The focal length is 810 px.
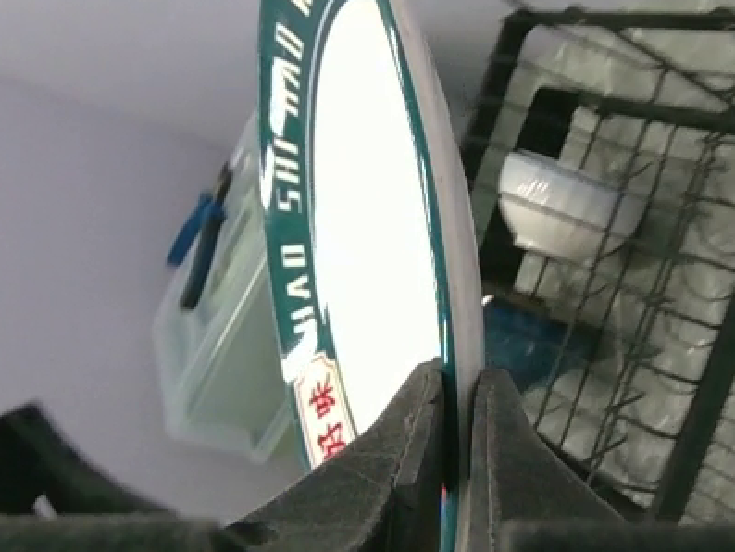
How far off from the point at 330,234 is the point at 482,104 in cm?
19.9

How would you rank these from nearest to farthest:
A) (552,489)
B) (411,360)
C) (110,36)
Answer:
(552,489) < (411,360) < (110,36)

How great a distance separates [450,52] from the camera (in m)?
0.836

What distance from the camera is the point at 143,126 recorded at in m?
1.046

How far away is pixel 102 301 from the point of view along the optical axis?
966 millimetres

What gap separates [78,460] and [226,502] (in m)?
0.549

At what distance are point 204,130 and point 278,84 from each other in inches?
31.06

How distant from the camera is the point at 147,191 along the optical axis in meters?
1.028

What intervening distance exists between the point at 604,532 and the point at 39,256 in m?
0.983

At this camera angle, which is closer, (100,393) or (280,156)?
(280,156)

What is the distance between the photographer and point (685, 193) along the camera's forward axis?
0.582 meters

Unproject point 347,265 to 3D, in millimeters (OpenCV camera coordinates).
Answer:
(-6, -3, 274)

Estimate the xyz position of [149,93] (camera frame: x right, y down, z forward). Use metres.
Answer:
(-0.249, -0.212, 0.982)

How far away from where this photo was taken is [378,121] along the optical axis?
230 mm

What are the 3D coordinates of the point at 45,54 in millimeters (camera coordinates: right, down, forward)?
(-344, -240, 933)

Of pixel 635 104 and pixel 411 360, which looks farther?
pixel 635 104

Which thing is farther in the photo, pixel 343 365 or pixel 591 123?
pixel 591 123

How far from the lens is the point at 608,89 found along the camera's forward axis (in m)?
0.717

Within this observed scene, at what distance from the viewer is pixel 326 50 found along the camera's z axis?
247mm

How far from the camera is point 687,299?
588mm

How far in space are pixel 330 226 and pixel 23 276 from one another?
739mm

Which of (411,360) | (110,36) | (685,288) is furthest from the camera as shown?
(110,36)

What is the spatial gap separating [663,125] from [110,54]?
597 millimetres
